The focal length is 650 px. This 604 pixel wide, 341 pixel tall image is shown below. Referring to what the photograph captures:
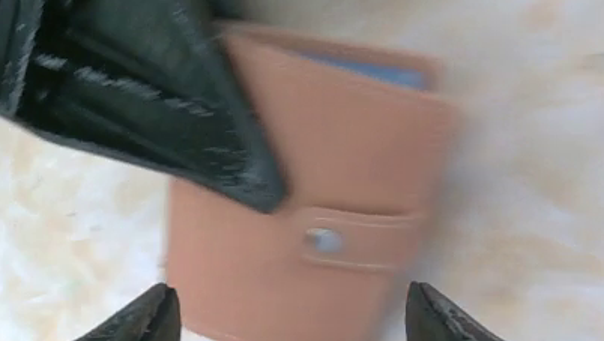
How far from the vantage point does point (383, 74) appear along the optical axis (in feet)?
0.616

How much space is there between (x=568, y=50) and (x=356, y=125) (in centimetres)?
9.0

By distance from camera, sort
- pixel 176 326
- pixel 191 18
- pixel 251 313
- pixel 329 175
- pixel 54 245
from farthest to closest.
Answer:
pixel 54 245
pixel 251 313
pixel 329 175
pixel 191 18
pixel 176 326

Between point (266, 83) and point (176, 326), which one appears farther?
point (266, 83)

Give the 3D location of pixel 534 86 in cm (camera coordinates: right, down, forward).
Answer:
(8.0, -2.9, 22.5)

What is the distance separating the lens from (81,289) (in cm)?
24.3

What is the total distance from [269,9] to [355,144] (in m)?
0.071

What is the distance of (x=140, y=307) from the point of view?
0.126 meters

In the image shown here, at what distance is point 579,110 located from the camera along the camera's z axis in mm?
224

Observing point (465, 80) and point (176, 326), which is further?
point (465, 80)

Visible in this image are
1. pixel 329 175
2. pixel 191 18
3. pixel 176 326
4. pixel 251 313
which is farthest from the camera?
pixel 251 313

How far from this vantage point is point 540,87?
0.225 meters

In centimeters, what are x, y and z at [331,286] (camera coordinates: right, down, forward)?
(1.0, 3.8, 21.1)

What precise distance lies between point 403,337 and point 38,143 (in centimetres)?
15.2

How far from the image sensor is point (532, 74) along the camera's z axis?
0.738ft

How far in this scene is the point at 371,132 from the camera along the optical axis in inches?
7.32

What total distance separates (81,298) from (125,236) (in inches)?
1.16

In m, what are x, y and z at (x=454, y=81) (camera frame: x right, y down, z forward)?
(0.053, -0.031, 0.227)

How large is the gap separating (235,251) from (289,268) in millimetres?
18

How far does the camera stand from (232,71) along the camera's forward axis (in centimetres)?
18.1

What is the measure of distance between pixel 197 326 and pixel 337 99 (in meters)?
0.097

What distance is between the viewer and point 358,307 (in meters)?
0.214

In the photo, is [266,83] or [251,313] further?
[251,313]
